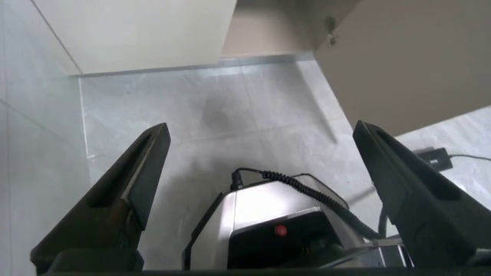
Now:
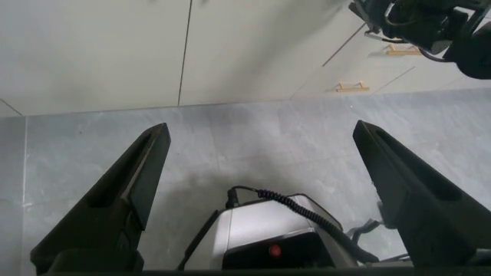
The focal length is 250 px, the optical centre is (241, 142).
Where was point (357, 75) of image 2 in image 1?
hidden
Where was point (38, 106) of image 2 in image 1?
[98, 63]
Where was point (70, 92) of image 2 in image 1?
[129, 47]
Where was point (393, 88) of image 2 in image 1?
hidden
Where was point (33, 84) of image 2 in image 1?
[101, 37]
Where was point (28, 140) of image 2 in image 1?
[83, 100]
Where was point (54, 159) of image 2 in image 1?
[108, 116]
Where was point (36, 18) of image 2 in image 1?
out of view
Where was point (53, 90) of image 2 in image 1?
[115, 44]
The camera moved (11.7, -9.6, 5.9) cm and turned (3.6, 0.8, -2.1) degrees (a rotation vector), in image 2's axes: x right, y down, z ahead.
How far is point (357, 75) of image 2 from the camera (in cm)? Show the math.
Same point in image 1: hidden, so can't triangulate
Depth by eye ≈ 84.3 cm
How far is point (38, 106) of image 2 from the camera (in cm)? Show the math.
Same point in image 1: (98, 63)
Lens distortion: small
With the camera's turn undone = (98, 63) rotated by (-3.6, -0.8, 2.1) degrees = (99, 74)
Shift in x = 99 − 38 = 61 px
Pixels from centre = 99 − 241 = -142 px
Depth = (focal length × move right − pixels from centre × move ahead) ÷ shift = (250 × 11.7 − (-142) × 5.9) ÷ 61 = (2925 − (-837.8)) ÷ 61 = 3762.8 ÷ 61 = 61.7 cm
